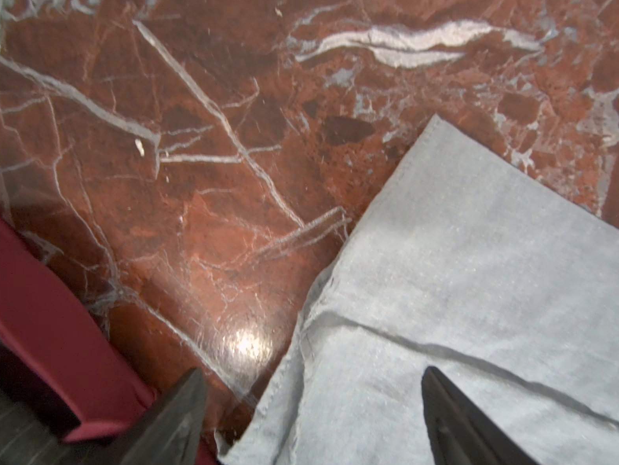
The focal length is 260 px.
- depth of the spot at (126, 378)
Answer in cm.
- ~16.3 cm.
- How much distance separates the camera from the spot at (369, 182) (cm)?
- ~14.9 cm.
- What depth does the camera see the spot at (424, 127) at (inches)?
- ~5.6 in.
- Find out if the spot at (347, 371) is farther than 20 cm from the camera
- No.
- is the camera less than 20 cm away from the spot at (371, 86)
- Yes.
